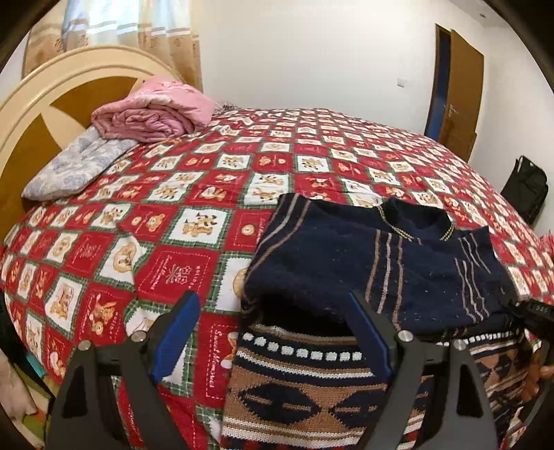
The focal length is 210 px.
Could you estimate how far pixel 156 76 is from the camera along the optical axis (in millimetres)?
844

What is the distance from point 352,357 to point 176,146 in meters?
0.695

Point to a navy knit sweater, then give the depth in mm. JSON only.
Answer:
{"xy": [346, 263], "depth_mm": 216}

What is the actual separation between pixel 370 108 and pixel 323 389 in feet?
7.889

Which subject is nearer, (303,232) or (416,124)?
(303,232)

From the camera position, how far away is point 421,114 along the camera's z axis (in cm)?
169.9

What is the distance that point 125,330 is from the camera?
17.2 centimetres

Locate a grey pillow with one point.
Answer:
(76, 166)

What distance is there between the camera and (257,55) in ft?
4.677

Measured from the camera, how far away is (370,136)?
2.609 ft

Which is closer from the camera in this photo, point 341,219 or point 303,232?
point 303,232

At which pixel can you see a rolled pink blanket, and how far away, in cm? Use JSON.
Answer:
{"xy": [156, 111], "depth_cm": 61.8}

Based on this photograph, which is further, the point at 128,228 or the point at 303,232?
the point at 128,228

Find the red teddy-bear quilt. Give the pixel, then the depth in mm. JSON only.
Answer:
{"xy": [173, 242], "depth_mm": 274}

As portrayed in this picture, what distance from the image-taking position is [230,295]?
0.712ft

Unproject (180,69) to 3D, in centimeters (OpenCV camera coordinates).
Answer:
(-67.8, -125.0, 110.5)

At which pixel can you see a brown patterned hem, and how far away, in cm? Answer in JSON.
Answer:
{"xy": [294, 381], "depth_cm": 14.7}

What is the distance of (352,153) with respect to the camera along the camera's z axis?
58.6 centimetres

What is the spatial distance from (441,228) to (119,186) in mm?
687

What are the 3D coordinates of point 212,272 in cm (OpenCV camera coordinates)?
(-6.8, 4.2, 23.9)

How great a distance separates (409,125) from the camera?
181.3cm

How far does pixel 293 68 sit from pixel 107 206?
2.006m

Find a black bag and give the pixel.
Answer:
(526, 187)
